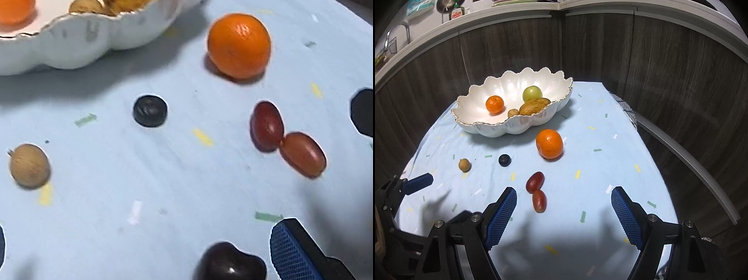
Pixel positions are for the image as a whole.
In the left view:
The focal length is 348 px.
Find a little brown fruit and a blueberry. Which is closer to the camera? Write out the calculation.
Little brown fruit: pixel (30, 166), depth ≈ 17.2 cm
Blueberry: pixel (150, 109), depth ≈ 20.6 cm
Comparison: 17.2 < 20.6
Closer: little brown fruit
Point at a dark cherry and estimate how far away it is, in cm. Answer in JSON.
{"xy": [230, 275], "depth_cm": 12.4}
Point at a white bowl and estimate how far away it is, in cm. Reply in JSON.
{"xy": [28, 54], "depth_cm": 19.3}
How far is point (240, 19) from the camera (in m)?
0.217
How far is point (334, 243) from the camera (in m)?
0.147
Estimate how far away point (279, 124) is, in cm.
18.8
